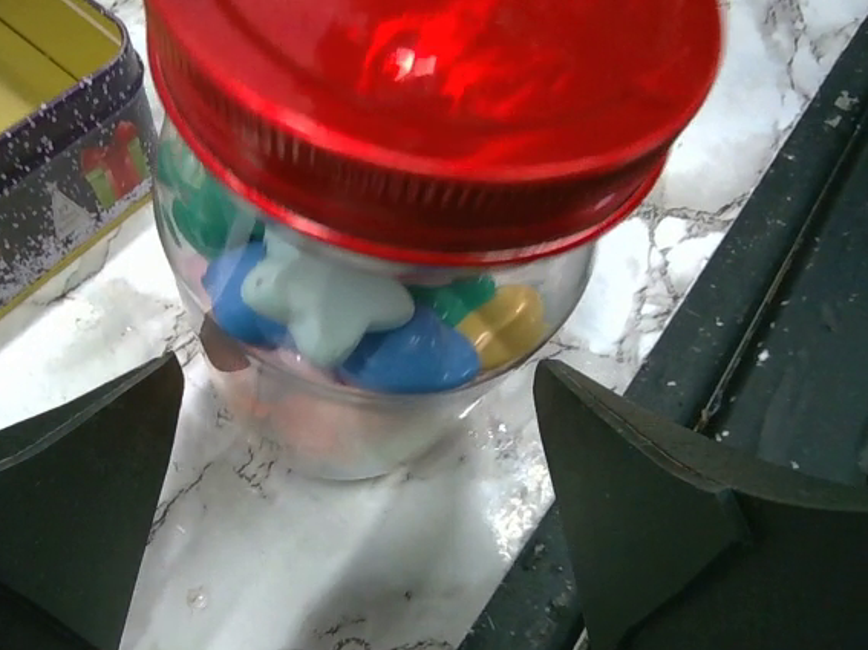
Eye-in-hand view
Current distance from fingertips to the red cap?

Distance is 0.103 meters.

